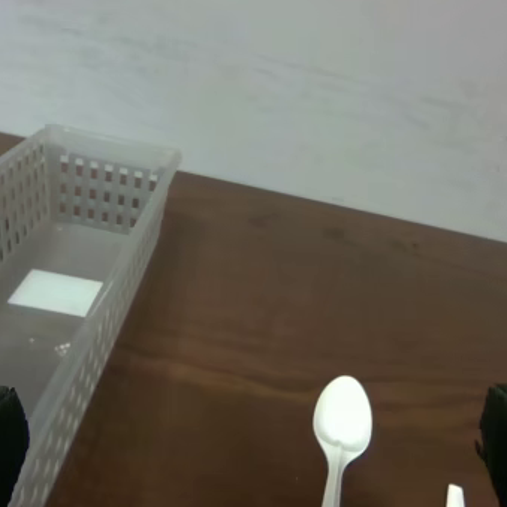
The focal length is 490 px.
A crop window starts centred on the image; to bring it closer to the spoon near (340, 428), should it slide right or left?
right
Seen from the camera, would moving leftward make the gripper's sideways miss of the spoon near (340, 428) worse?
yes
